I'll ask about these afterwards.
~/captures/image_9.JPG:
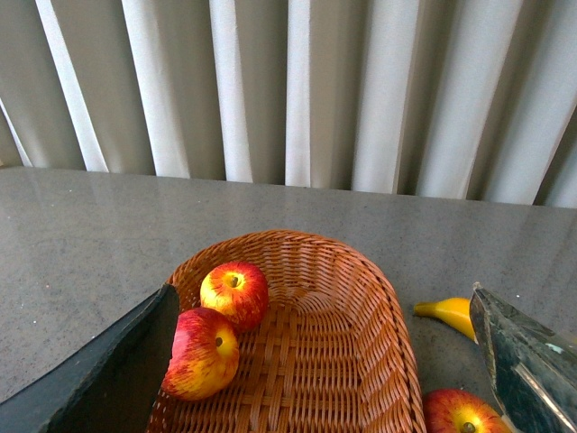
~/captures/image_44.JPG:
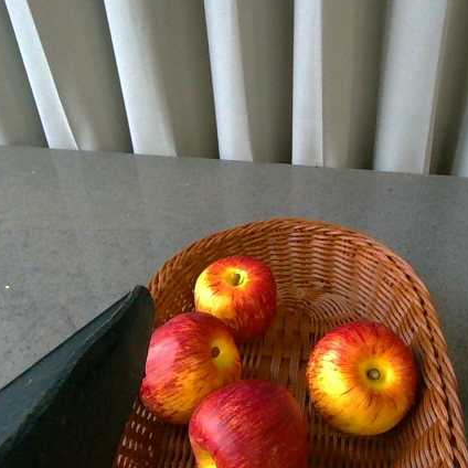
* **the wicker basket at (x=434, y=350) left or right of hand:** Right.
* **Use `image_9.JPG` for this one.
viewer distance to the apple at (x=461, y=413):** 10.2 in.
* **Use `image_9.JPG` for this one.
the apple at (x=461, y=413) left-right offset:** Right by 4.6 in.
